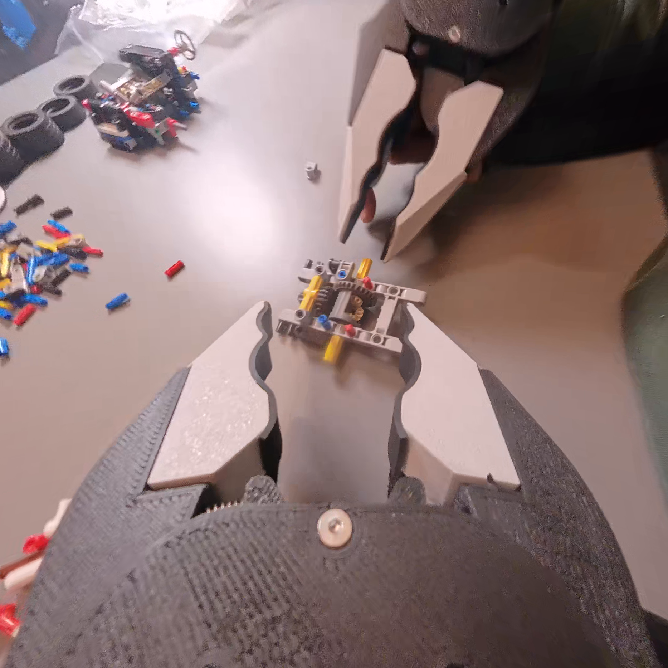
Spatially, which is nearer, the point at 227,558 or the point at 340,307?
the point at 227,558

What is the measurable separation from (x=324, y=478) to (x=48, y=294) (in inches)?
9.57

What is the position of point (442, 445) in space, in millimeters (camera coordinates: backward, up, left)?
(-68, -26, -26)

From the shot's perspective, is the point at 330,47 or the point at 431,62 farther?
the point at 330,47

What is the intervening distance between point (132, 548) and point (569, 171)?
0.343 meters

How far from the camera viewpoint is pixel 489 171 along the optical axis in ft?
0.800

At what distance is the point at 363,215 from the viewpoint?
0.219 meters

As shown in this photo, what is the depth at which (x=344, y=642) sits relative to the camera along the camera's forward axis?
0.039 m

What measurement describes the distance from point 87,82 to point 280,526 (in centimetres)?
50.5

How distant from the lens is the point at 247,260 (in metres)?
0.221

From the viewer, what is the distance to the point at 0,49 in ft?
1.171

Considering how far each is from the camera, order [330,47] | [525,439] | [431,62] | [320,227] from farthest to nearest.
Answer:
[330,47] → [320,227] → [431,62] → [525,439]

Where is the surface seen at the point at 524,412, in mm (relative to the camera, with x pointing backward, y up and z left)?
(-77, -21, -51)

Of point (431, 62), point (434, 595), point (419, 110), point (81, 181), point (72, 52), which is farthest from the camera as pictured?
point (72, 52)

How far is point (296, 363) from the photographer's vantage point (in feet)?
0.599

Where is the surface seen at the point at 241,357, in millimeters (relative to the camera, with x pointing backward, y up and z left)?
(-95, -8, 30)

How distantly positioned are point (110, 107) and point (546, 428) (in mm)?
426

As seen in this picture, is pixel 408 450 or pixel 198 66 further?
pixel 198 66

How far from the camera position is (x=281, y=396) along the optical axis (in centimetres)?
17.4

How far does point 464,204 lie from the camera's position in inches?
9.06

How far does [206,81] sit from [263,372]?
41.2cm

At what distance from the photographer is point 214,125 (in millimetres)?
301

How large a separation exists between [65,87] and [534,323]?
1.793 feet
